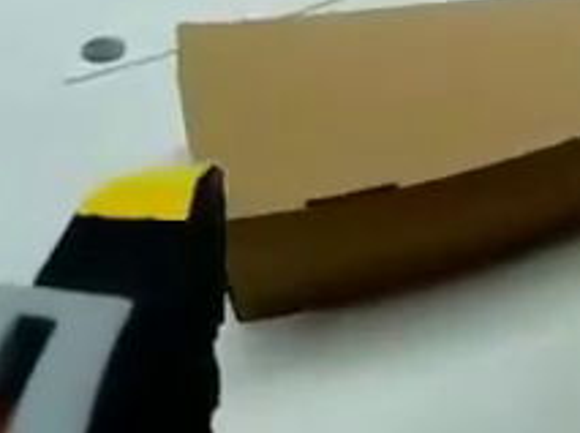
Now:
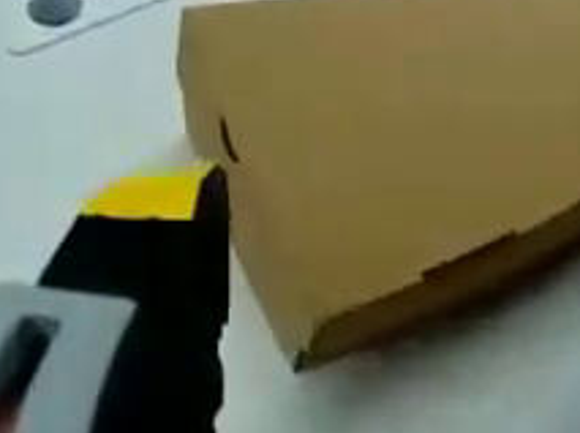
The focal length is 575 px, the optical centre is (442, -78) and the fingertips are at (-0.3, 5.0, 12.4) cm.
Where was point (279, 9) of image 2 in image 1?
[265, 28]
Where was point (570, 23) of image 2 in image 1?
[536, 38]
